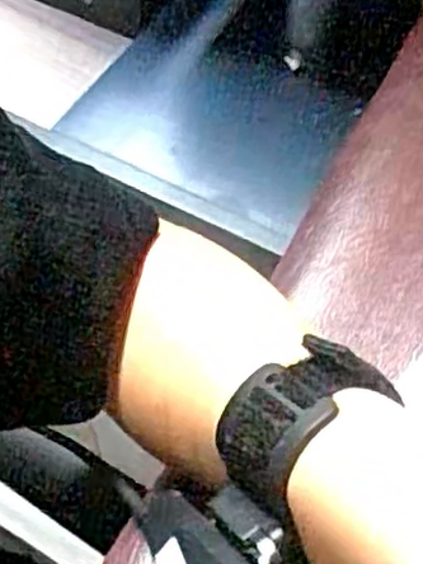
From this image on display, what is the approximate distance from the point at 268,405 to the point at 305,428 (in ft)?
0.051

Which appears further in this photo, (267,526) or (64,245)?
(64,245)

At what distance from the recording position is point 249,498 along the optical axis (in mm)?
265

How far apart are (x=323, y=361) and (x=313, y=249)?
0.538 ft

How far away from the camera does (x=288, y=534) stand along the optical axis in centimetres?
25.7

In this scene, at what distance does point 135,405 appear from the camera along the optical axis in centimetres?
33.0

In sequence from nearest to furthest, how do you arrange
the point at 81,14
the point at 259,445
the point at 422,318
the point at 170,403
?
the point at 259,445, the point at 170,403, the point at 422,318, the point at 81,14

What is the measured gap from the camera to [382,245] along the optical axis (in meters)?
0.415

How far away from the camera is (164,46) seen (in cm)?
68.6

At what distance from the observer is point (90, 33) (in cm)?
71.2

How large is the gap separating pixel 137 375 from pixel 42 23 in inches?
19.55

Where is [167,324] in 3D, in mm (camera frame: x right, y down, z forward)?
(-18, 17, 337)

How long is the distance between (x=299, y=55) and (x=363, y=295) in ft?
1.005

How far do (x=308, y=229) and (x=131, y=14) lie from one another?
385mm

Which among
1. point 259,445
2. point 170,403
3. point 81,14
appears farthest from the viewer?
point 81,14

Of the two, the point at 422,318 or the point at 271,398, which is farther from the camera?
the point at 422,318

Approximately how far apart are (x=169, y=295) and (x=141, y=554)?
0.331ft

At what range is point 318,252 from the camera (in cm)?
42.0

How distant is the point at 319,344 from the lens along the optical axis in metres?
0.267

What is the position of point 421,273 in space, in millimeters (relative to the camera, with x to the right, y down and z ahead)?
(101, -4, 407)

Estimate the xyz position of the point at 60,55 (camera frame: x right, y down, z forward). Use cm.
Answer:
(-13.1, -19.6, 71.4)

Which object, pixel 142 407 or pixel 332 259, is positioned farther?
pixel 332 259

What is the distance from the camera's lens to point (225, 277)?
340 mm
